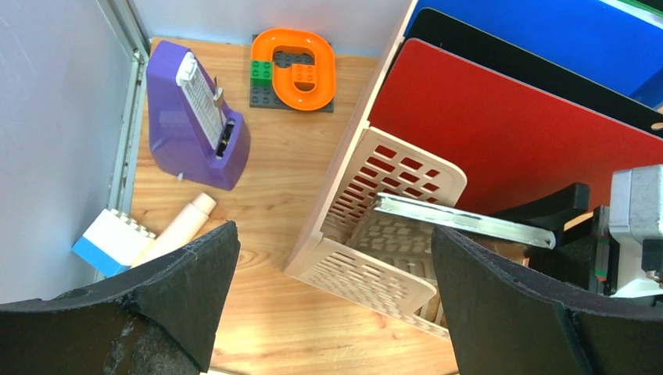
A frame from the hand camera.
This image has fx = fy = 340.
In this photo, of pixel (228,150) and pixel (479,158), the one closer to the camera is pixel (479,158).
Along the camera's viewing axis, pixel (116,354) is 6.6 cm out.
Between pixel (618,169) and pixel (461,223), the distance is 12.1 cm.
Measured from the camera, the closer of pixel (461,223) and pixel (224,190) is pixel (461,223).
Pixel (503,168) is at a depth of 28.8 cm.
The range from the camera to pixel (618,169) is 25.2 cm.
